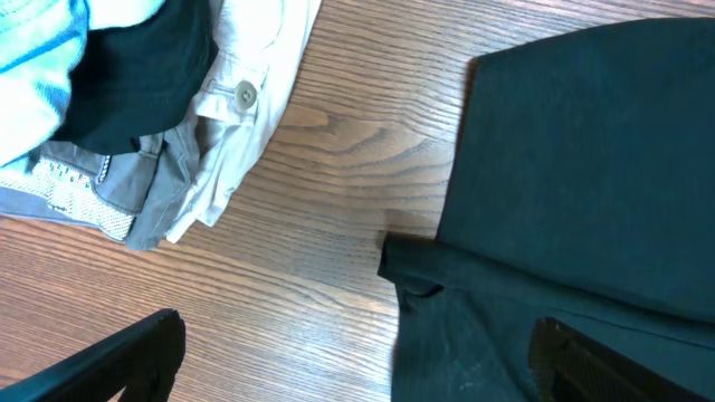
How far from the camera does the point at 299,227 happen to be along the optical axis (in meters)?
0.27

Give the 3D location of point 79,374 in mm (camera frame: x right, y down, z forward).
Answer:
(-48, 30, 62)

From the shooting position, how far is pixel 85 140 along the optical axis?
0.579ft

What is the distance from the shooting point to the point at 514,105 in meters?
0.23

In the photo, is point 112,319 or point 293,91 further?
point 112,319

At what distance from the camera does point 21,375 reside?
32.4 cm

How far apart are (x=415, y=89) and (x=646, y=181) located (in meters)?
0.16

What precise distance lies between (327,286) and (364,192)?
0.08m

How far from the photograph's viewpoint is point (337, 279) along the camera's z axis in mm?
271

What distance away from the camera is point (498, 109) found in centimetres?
23.4

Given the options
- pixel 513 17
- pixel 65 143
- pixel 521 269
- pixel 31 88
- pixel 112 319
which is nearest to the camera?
pixel 31 88

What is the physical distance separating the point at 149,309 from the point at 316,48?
9.64 inches

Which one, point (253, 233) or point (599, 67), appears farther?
point (253, 233)

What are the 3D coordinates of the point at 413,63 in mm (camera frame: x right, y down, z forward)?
(35, -90, 234)

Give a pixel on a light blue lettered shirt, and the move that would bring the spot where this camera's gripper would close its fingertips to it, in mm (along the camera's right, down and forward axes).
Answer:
[34,56], offset (-113, -85, 30)

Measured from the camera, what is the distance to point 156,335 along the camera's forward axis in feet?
0.27

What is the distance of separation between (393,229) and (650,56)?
0.19 metres

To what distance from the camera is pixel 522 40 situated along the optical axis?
0.23 m
